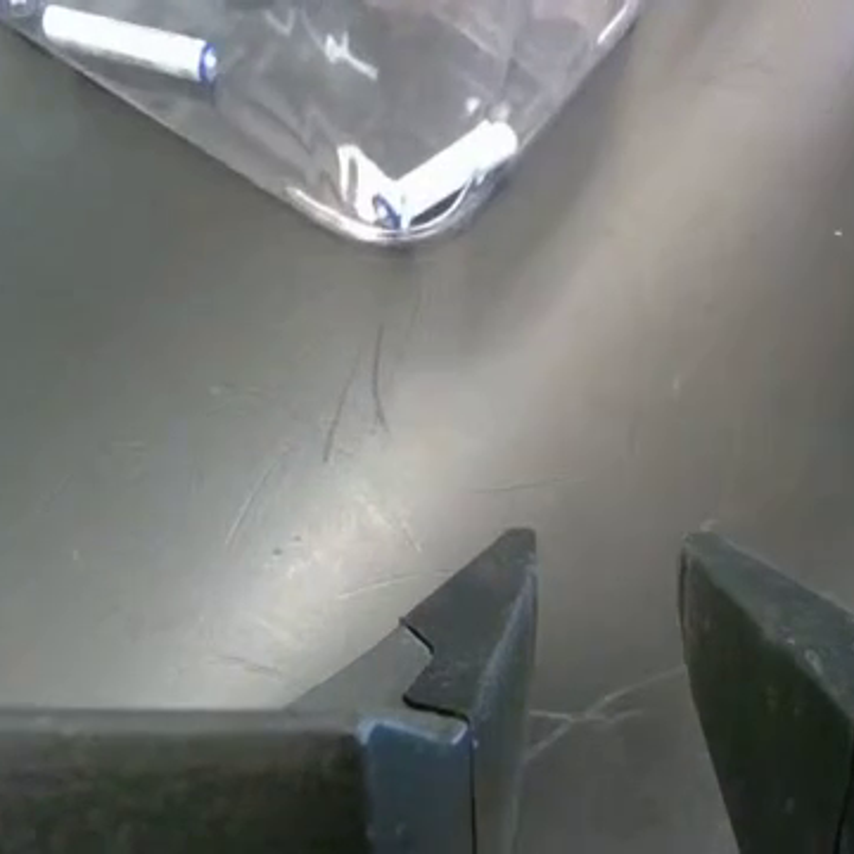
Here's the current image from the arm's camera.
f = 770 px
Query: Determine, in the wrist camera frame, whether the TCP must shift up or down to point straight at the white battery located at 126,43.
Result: up
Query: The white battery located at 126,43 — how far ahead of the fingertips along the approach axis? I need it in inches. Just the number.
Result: 5.4
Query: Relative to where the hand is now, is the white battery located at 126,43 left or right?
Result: left
